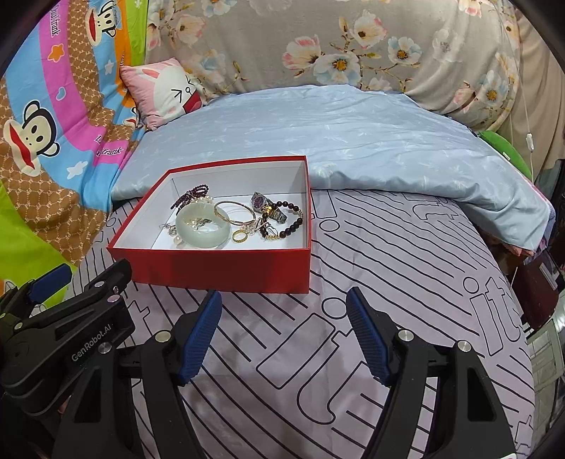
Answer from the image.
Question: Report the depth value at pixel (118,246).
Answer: 21.1 centimeters.

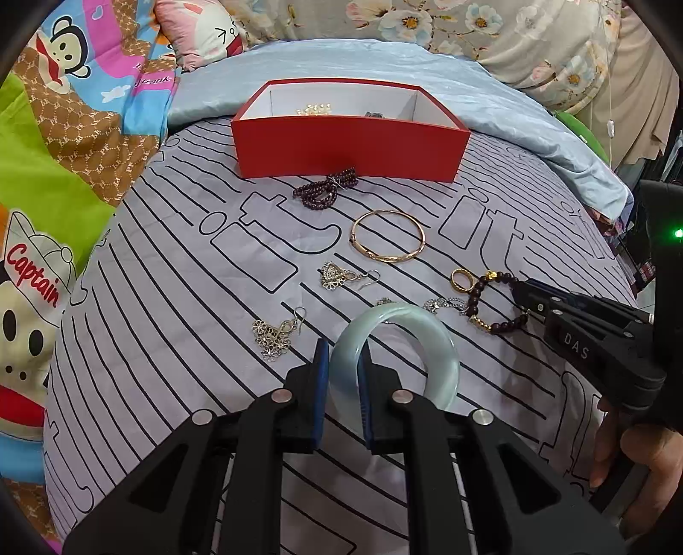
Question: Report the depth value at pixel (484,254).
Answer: 20.3 centimeters.

